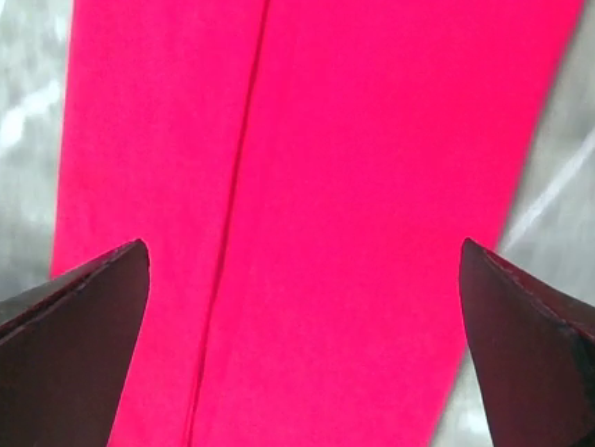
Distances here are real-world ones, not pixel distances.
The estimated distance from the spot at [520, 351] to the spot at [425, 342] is 17 cm.
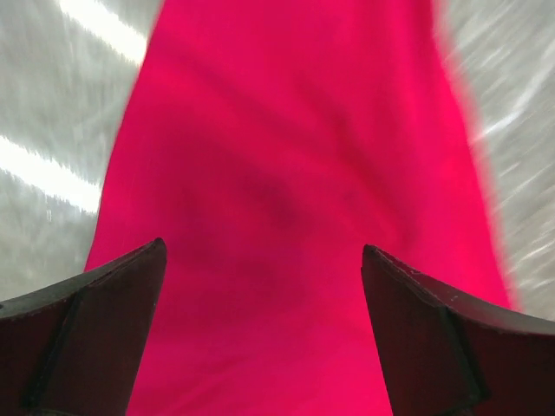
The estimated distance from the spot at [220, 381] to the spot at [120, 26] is 24 cm.
